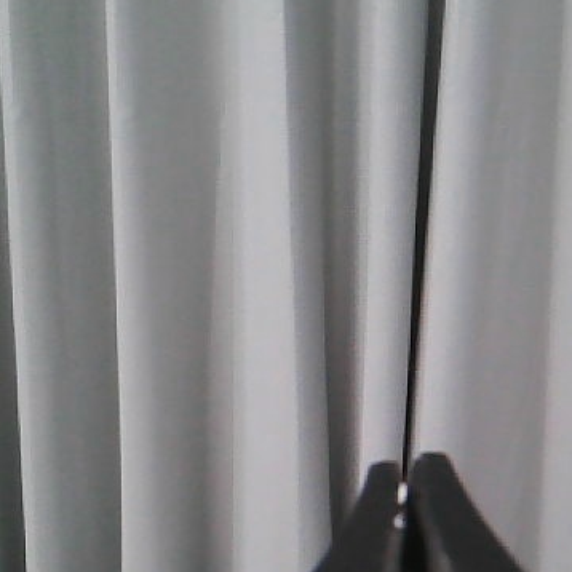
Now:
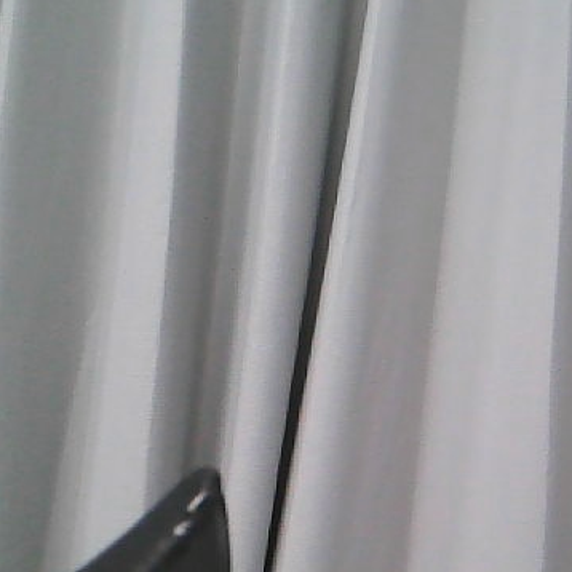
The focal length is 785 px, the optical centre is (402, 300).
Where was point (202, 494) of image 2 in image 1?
on the gripper
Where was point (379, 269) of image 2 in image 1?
[500, 26]
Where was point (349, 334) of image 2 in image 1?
[474, 97]
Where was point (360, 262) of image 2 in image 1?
[480, 19]
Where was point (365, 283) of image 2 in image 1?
[486, 42]
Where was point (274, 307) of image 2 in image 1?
[395, 78]
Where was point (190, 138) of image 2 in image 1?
out of view
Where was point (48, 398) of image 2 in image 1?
[194, 194]
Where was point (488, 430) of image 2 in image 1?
out of view
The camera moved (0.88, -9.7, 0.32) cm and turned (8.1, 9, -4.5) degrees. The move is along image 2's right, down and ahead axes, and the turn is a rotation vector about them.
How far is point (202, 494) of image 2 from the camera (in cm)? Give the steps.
In image 1: it moves with the camera, so can't triangulate
Estimated depth ≈ 10.1 cm
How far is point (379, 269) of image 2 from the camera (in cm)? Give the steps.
In image 1: (500, 26)
Lens distortion: small
Corrected for the turn = (500, 26) rotated by (-8.1, -9, 4.5) degrees = (391, 151)
Disparity in y = 151 − 269 = -118 px
Pixels from centre = 151 − 300 = -149 px
Depth = (focal length × move down − pixels from centre × move ahead) ÷ disparity = (785 × (-9.7) − (-149) × 0.32) ÷ (-118) = (-7614.5 − (-47.68)) ÷ (-118) = -7566.82 ÷ (-118) = 64.1 cm
